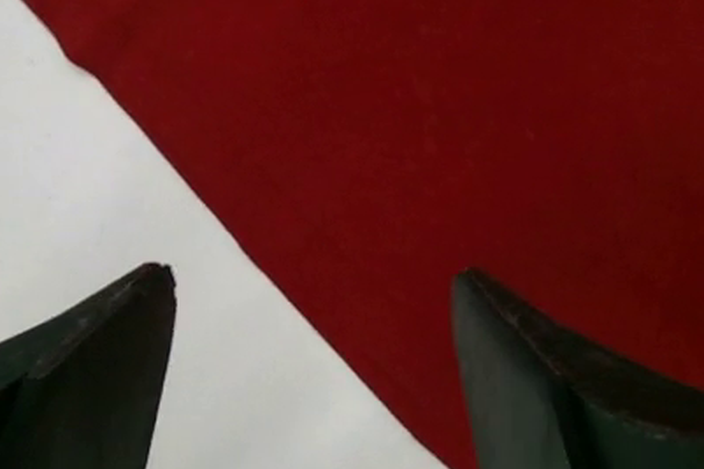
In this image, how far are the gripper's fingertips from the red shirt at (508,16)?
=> ~16.7 cm
